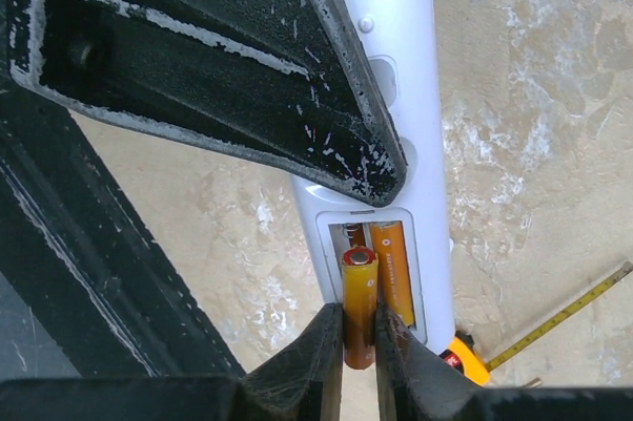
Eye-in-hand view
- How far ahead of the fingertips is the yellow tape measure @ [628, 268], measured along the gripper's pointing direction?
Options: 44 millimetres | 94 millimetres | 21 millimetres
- 94 millimetres
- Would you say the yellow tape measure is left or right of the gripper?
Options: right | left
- right
